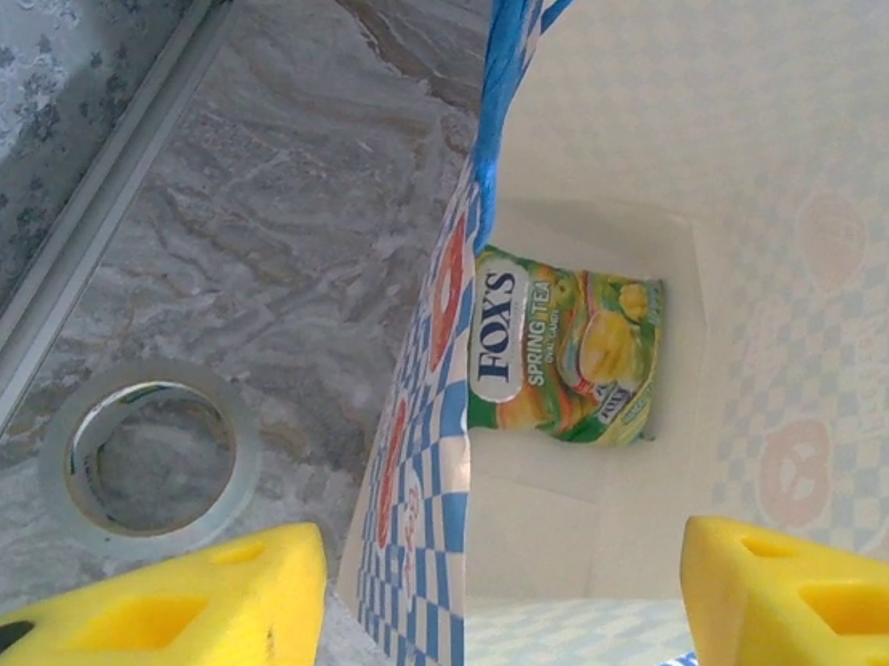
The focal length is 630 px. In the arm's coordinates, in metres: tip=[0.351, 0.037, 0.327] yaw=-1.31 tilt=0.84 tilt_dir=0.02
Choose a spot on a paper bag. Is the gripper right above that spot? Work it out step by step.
Paper bag: pixel (751, 124)
Going straight down, the gripper lands at: (365, 555)
Offset right in the picture ≈ 0.166 m
Offset up in the picture ≈ 0.203 m
Picture right, in the arm's axes = (cos(yaw), sin(yaw)) = (cos(-1.31), sin(-1.31)) = (0.258, -0.966)
Picture up, in the arm's axes = (-sin(yaw), cos(yaw)) = (0.966, 0.258)
Move = offset right · picture right + offset up · picture up = 0.166 · (0.258, -0.966) + 0.203 · (0.966, 0.258) = (0.239, -0.108) m
New position = tip + move = (0.351, 0.037) + (0.239, -0.108) = (0.590, -0.071) m
Distance to move = √(0.239² + (-0.108)²) = 0.262 m
Lined up (within 0.02 m)? 0.262 ≥ 0.02, so no
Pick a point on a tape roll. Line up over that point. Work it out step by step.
Tape roll: pixel (114, 395)
Going straight down, the gripper lands at: (365, 555)
Offset right in the picture ≈ -0.140 m
Offset up in the picture ≈ 0.078 m
Picture right, in the arm's axes = (cos(yaw), sin(yaw)) = (cos(-1.31), sin(-1.31)) = (0.258, -0.966)
Picture up, in the arm's axes = (-sin(yaw), cos(yaw)) = (0.966, 0.258)
Move = offset right · picture right + offset up · picture up = -0.140 · (0.258, -0.966) + 0.078 · (0.966, 0.258) = (0.039, 0.155) m
New position = tip + move = (0.351, 0.037) + (0.039, 0.155) = (0.390, 0.192) m
Distance to move = √(0.039² + 0.155²) = 0.160 m
Lined up already (within 0.02 m)? 0.160 ≥ 0.02, so no
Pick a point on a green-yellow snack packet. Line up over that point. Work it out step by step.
Green-yellow snack packet: pixel (564, 341)
Going straight down, the gripper lands at: (365, 555)
Offset right in the picture ≈ 0.117 m
Offset up in the picture ≈ 0.133 m
Picture right, in the arm's axes = (cos(yaw), sin(yaw)) = (cos(-1.31), sin(-1.31)) = (0.258, -0.966)
Picture up, in the arm's axes = (-sin(yaw), cos(yaw)) = (0.966, 0.258)
Move = offset right · picture right + offset up · picture up = 0.117 · (0.258, -0.966) + 0.133 · (0.966, 0.258) = (0.159, -0.079) m
New position = tip + move = (0.351, 0.037) + (0.159, -0.079) = (0.510, -0.042) m
Distance to move = √(0.159² + (-0.079)²) = 0.178 m
Lined up already (within 0.02 m)? 0.178 ≥ 0.02, so no
